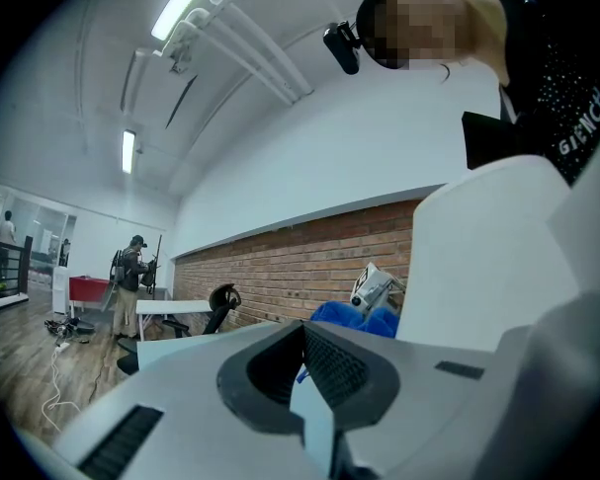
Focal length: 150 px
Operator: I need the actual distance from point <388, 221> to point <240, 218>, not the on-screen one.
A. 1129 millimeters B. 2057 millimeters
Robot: A
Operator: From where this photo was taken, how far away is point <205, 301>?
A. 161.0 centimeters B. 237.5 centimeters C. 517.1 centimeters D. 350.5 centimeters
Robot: A
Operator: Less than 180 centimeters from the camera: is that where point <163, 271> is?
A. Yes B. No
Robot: B
